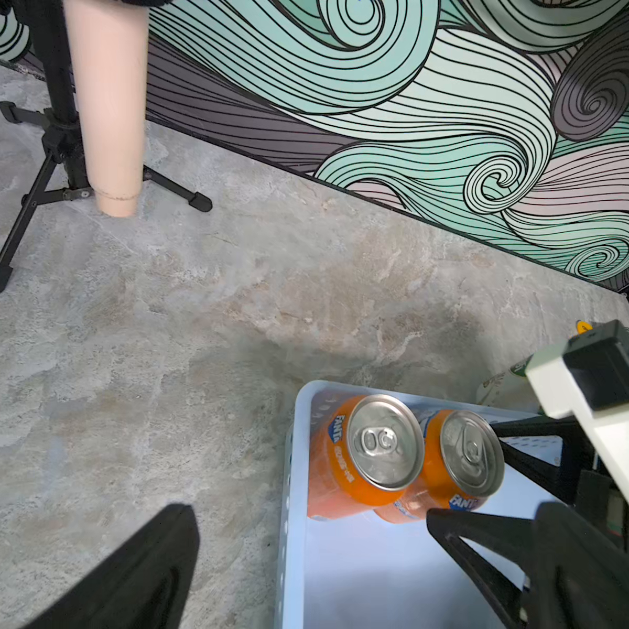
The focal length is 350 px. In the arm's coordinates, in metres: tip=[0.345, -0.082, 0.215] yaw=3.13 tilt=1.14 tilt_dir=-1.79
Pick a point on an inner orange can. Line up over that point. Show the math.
Inner orange can: pixel (467, 457)
Where the gripper would land: (239, 564)
Offset right in the image ≈ 0.118 m
Offset up in the image ≈ 0.053 m
Image right, in the arm's axes = (cos(yaw), sin(yaw)) = (cos(3.13), sin(3.13)) = (-1.000, 0.012)
Image up, in the arm's axes = (-sin(yaw), cos(yaw)) = (-0.012, -1.000)
Move = offset right × image right + offset up × image up = 0.118 × (-1.000, 0.012) + 0.053 × (-0.012, -1.000) = (-0.119, -0.052) m
Goal = tip + move = (0.345, -0.082) + (-0.119, -0.052) = (0.226, -0.134) m
Distance to move = √((-0.119)² + (-0.052)²) = 0.130 m
Lined up already (within 0.02 m)? 0.130 ≥ 0.02, so no
